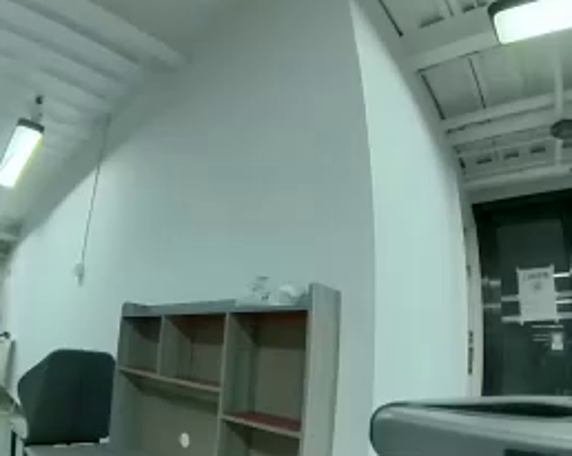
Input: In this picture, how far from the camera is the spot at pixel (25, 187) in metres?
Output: 3.21 meters
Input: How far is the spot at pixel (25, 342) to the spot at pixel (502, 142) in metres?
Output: 4.66 meters
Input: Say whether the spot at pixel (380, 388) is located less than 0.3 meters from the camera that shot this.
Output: no
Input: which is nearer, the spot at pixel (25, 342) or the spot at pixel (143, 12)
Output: the spot at pixel (143, 12)
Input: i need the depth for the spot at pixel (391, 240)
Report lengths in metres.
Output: 0.91 meters
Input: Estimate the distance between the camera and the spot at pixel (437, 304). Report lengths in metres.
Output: 1.25 meters
